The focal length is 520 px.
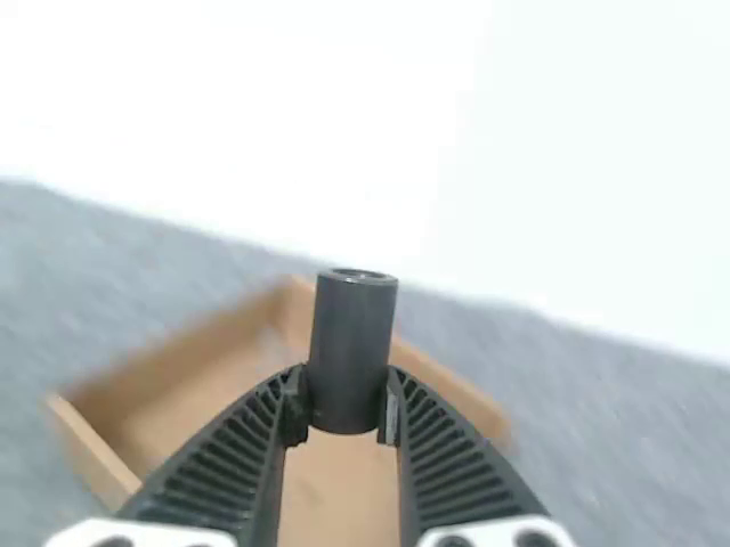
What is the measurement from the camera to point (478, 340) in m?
0.434

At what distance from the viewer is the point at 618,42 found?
35.3 cm

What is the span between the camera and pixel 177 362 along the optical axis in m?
0.303

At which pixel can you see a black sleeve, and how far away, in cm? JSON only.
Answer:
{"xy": [353, 341], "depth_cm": 11.4}

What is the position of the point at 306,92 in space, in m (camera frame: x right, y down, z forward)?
(-0.042, -0.136, 0.399)

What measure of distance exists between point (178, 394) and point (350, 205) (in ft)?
0.720

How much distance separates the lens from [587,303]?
47.6 cm

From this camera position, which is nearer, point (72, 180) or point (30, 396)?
point (30, 396)

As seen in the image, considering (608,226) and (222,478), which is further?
(608,226)

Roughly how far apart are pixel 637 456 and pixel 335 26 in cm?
36.6

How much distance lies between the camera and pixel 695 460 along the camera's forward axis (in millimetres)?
367

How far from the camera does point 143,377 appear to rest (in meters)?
0.284

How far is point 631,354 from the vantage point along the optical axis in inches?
18.03

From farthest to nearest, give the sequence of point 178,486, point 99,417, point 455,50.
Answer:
point 455,50, point 99,417, point 178,486

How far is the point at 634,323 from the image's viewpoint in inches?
18.90

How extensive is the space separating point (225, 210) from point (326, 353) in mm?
383

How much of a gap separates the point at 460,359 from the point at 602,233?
16.6 centimetres

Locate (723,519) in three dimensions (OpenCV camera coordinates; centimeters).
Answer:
(23.6, 16.3, 33.2)
